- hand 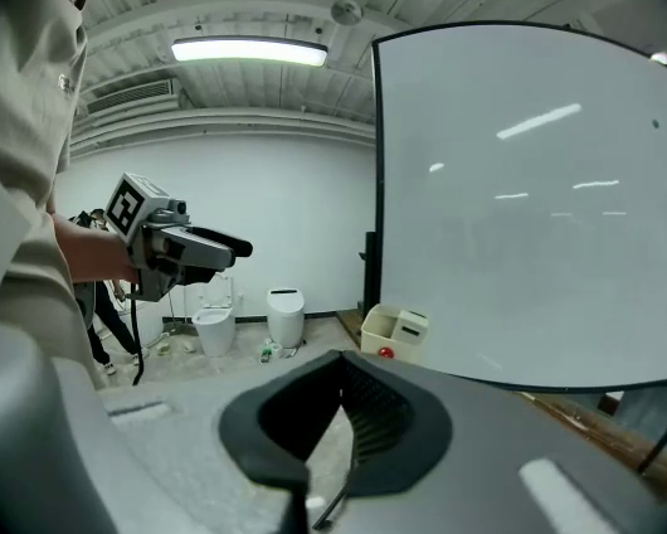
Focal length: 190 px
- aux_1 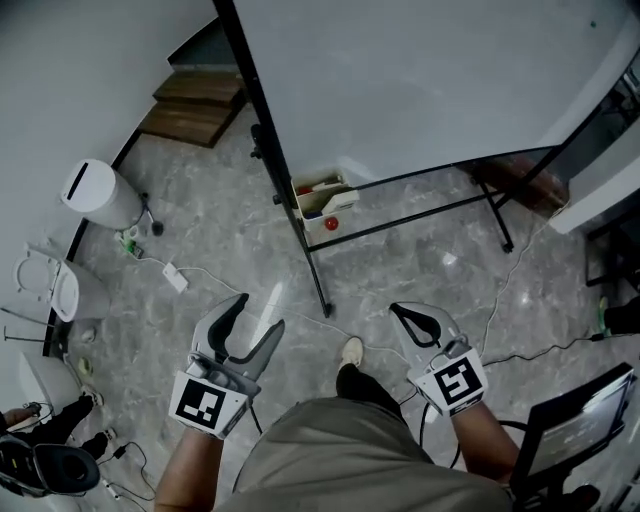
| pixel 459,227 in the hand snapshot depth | 12.8 inches |
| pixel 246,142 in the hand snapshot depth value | 81.6 inches |
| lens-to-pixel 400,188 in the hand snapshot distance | 14.9 inches |
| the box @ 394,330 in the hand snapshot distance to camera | 12.8 inches |
